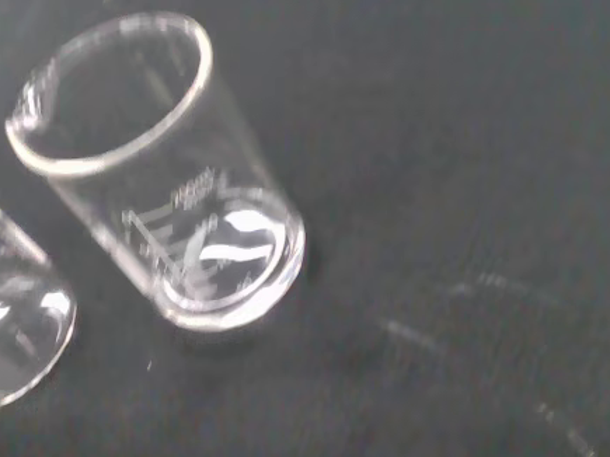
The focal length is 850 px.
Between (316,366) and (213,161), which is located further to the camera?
(316,366)

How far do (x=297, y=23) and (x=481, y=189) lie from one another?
14.1 cm

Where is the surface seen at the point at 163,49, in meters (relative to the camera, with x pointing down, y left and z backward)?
(-0.058, 0.046, -0.272)

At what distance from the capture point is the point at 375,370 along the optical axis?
278mm

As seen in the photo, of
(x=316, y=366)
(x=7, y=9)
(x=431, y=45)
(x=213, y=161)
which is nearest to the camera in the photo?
(x=213, y=161)

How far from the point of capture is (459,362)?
0.887 ft

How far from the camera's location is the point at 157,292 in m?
0.29

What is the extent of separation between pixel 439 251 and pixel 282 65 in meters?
0.13

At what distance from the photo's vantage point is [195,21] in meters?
0.43

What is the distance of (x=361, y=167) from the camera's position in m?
0.33

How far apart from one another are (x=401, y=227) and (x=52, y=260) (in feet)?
0.49

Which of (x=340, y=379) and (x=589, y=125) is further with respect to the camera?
(x=589, y=125)

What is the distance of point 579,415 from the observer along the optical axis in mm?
249

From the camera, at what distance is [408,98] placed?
34.7cm

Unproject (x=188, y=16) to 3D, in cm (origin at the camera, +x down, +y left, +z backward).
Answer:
(-10.9, 5.9, -43.3)

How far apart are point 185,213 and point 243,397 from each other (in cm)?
6.8

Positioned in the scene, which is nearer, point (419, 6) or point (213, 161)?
point (213, 161)

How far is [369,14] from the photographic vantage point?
1.268ft

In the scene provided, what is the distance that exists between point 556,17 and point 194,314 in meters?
0.19

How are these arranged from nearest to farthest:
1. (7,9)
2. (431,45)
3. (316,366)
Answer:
(316,366)
(431,45)
(7,9)

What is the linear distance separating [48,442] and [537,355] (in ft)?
0.56

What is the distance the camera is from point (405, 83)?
352 millimetres

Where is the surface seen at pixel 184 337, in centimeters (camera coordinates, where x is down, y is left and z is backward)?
(3.9, 4.4, -31.2)
